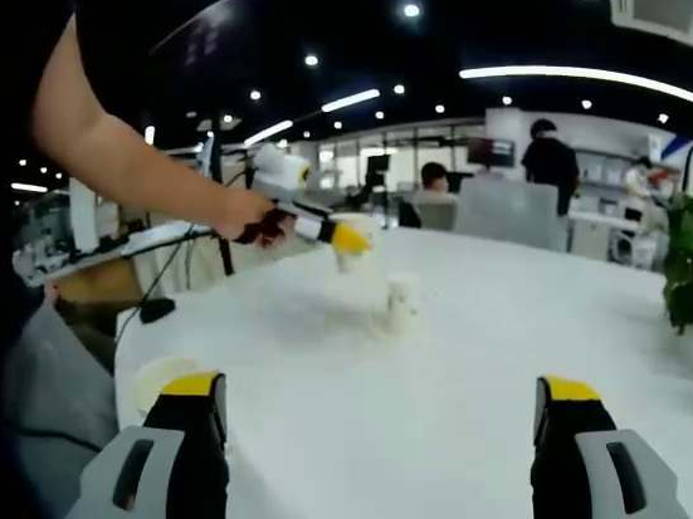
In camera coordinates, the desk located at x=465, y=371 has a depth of 29.7 cm.
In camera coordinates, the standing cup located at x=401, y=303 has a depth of 39.1 cm.
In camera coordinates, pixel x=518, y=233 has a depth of 89.3 cm.
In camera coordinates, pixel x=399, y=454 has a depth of 19.7 cm.
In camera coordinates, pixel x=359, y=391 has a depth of 28.8 cm.
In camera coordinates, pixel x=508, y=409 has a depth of 22.0 cm.
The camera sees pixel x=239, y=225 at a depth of 35.8 cm.
